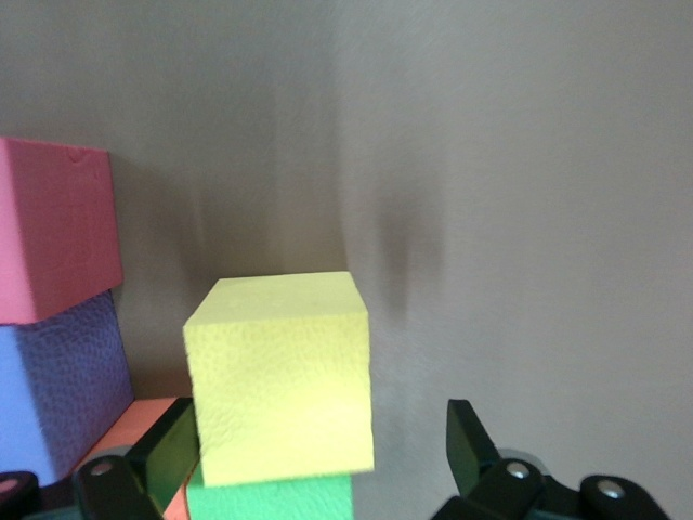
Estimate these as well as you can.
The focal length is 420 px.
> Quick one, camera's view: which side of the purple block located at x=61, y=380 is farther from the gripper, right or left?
Left.
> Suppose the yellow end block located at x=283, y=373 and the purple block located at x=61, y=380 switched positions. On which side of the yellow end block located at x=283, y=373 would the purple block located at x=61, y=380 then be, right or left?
Right.
